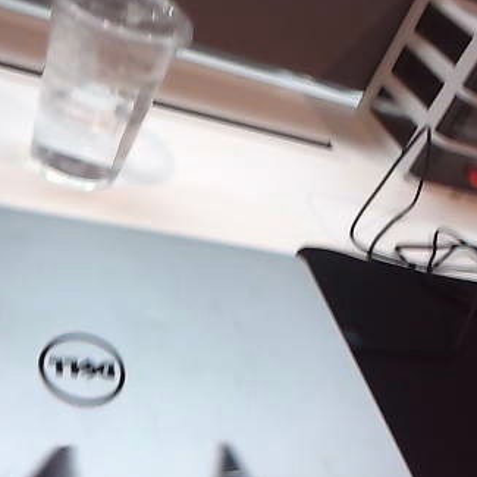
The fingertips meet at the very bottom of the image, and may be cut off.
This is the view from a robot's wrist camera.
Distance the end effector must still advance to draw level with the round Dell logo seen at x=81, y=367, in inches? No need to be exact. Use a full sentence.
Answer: Along the gripper's pointing direction, the round Dell logo seen at x=81, y=367 lies ahead of the fingertips by 7 in.
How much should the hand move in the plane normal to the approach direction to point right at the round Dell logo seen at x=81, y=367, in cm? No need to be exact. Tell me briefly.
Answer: You'd move 5 cm to the left and 13 cm down.
